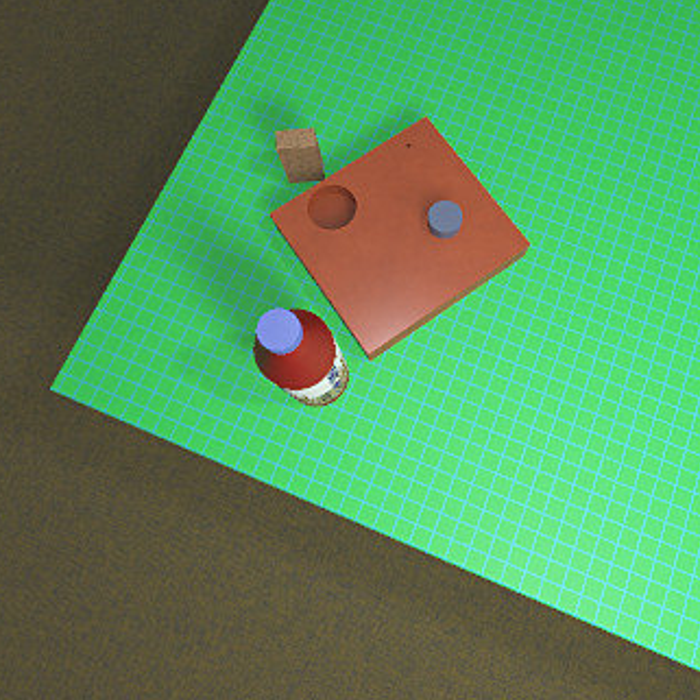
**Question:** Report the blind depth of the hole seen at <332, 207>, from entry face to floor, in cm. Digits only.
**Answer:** 1.9

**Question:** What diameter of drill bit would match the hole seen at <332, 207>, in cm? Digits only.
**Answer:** 5.0

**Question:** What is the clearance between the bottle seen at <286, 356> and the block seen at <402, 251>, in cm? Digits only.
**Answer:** 1.9

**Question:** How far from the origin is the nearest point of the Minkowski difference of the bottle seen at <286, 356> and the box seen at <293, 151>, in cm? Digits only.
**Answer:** 18.3

